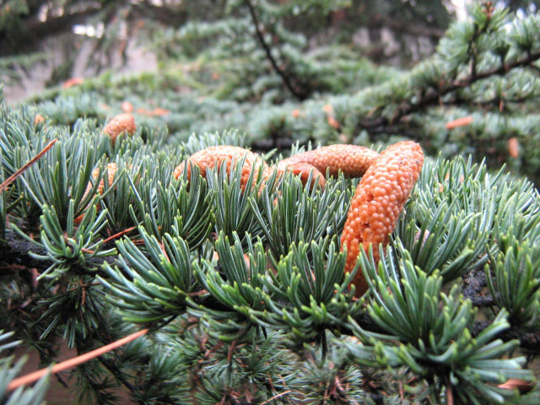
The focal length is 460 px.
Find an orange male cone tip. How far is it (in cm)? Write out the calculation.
Position in the image: (380, 203)
Edge pixels: (356, 294), (408, 141)
Span in the image = sqrt((408 - 356)^2 + (294 - 141)^2) = 162 px
True span ≈ 4.5 cm
Depth = focal length * true span / span in the image = 460 * 4.5 / 162 = 12.8 cm
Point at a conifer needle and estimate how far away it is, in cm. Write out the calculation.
Position in the image: (72, 361)
Edge pixels: (8, 388), (148, 331)
Span in the image = sqrt((148 - 8)^2 + (388 - 331)^2) = 151 px
True span ≈ 3.5 cm
Depth = focal length * true span / span in the image = 460 * 3.5 / 151 = 10.7 cm
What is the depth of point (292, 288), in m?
0.113
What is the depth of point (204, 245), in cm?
14.3
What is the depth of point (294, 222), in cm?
13.9
